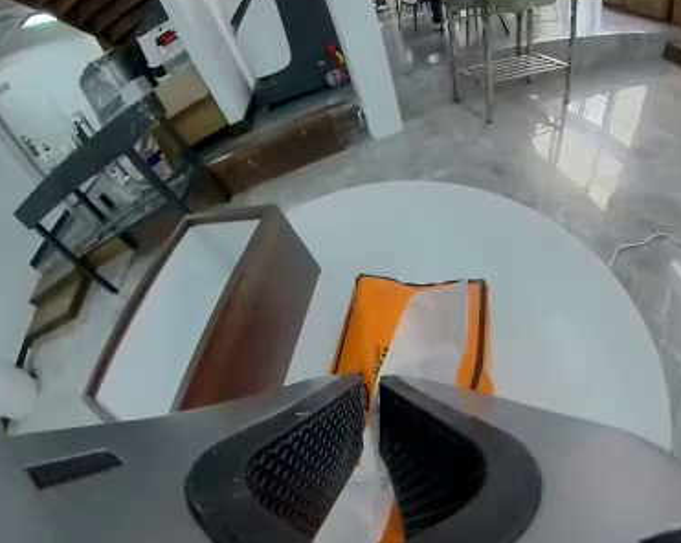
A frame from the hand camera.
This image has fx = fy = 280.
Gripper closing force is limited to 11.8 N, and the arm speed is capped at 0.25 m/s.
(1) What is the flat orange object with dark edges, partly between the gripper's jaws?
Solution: An orange packet or pouch
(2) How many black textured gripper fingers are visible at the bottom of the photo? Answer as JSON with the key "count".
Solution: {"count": 2}
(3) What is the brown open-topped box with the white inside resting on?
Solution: The brown box is resting on the round white table.
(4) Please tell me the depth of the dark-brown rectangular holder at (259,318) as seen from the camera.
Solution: About 0.206 m
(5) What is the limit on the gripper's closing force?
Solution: 11.8 N
